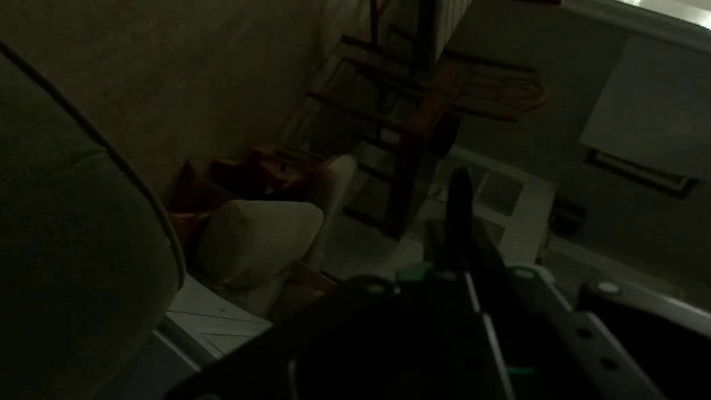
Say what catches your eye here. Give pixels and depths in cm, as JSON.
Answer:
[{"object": "sofa", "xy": [33, 223], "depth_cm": 35.2}]

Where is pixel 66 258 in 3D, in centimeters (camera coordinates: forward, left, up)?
(36.5, 20.5, -4.1)

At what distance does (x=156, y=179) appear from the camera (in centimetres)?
147.5

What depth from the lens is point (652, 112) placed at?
8.455ft

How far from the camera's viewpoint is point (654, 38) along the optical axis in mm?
2404

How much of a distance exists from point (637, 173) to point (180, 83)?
2518mm

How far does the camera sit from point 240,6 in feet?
4.989

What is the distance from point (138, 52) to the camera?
4.017ft

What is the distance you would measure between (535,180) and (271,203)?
2262 millimetres

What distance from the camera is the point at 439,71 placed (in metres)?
2.436

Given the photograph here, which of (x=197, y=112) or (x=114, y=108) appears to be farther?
(x=197, y=112)

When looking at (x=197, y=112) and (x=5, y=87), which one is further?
(x=197, y=112)

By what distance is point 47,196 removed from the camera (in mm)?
363

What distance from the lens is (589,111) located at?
2762 millimetres

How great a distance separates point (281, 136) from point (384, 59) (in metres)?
0.745

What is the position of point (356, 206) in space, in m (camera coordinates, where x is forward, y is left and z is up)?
(2.686, -0.007, -0.034)

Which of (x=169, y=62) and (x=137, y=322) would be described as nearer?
(x=137, y=322)

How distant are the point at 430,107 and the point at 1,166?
195.0cm
